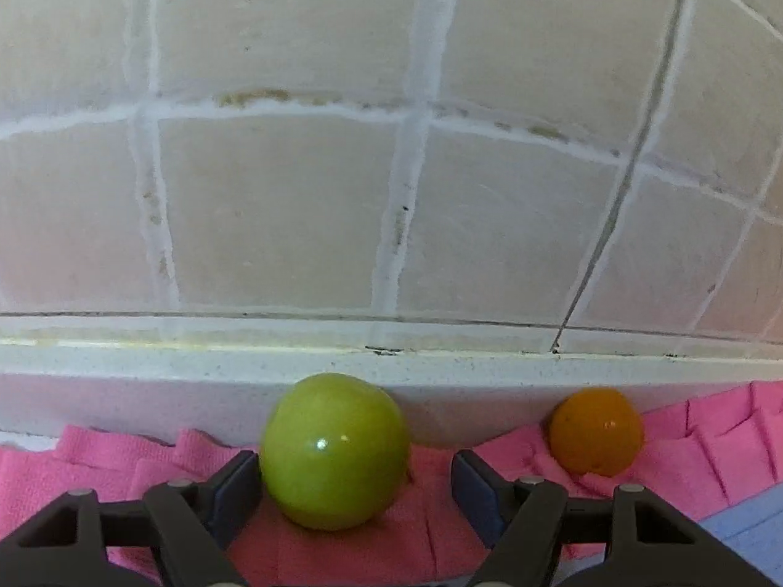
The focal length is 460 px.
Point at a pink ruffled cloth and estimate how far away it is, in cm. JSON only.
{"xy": [110, 462], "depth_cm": 13.6}
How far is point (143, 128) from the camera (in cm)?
10.5
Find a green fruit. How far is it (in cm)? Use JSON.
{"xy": [335, 450], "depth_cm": 12.4}
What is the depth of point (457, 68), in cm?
10.2
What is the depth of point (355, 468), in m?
0.125
